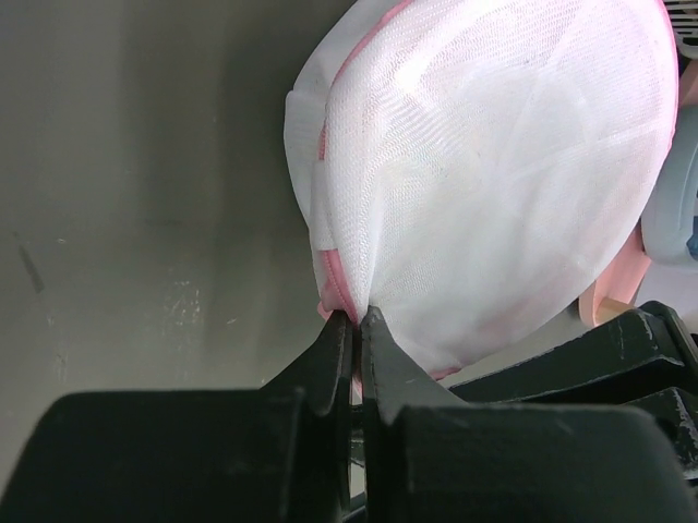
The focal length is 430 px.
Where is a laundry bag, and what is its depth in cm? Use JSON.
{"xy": [478, 144], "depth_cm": 15.6}
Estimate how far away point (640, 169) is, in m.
0.183
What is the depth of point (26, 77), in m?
0.120
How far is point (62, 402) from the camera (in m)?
0.035
